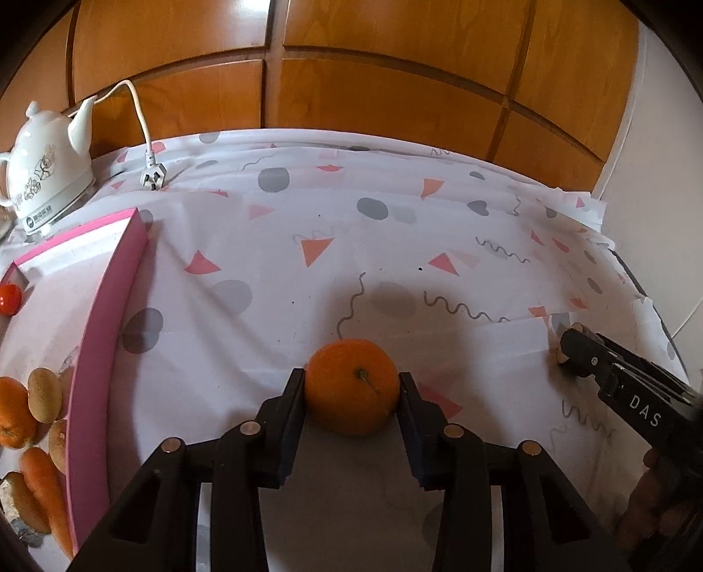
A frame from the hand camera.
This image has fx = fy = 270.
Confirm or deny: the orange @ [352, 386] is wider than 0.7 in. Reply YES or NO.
YES.

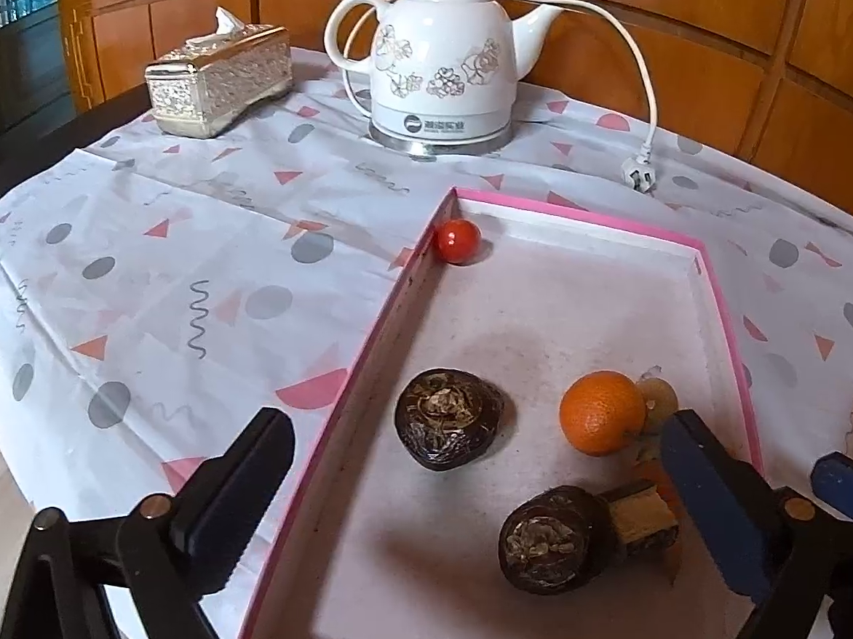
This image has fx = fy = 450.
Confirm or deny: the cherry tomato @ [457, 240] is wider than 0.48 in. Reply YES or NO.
YES.

